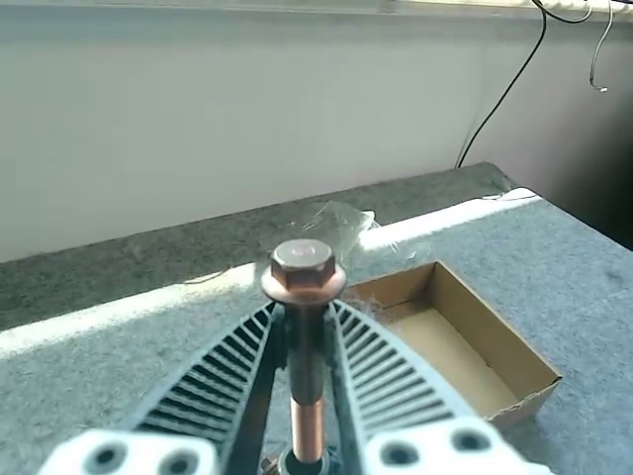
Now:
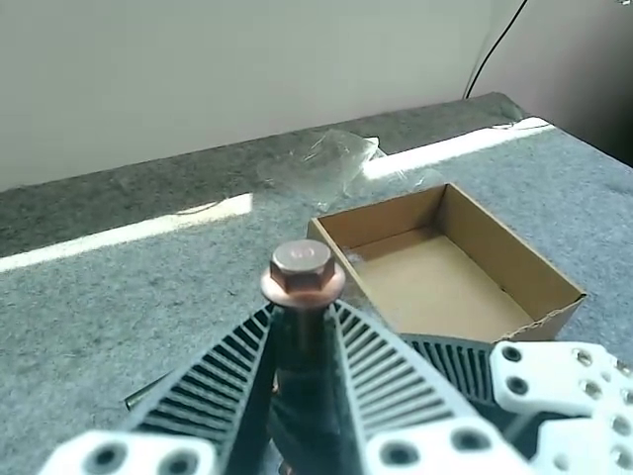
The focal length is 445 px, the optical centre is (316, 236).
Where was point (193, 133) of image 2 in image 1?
[202, 203]
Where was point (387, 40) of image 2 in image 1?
[383, 119]
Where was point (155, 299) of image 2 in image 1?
[162, 370]
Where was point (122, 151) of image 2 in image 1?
[136, 221]
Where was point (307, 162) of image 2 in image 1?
[307, 232]
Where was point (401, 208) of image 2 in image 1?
[393, 283]
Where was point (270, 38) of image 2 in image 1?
[276, 121]
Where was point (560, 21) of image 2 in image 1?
[546, 98]
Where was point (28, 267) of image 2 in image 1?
[45, 336]
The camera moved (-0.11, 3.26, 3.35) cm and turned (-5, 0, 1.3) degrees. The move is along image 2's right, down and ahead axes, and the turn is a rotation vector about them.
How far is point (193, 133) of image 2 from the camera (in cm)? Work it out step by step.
In image 1: (202, 203)
Lens distortion: small
Corrected for the turn = (202, 203) rotated by (5, 0, -1.3) degrees = (200, 166)
Disparity in y = 166 - 133 = 33 px
Pixels from centre = 166 - 236 = -70 px
Depth = (focal length · move down - pixels from centre · move ahead) / disparity = (445 · 3.26 - (-70) · 3.35) / 33 = (1450.7 - (-234.5)) / 33 = 1685.2 / 33 = 51.1 cm
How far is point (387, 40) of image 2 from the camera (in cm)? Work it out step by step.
In image 1: (383, 119)
Lens distortion: small
Corrected for the turn = (383, 119) rotated by (5, 0, -1.3) degrees = (382, 75)
Disparity in y = 75 - 40 = 35 px
Pixels from centre = 75 - 236 = -161 px
Depth = (focal length · move down - pixels from centre · move ahead) / disparity = (445 · 3.26 - (-161) · 3.35) / 35 = (1450.7 - (-539.35)) / 35 = 1990.05 / 35 = 56.9 cm
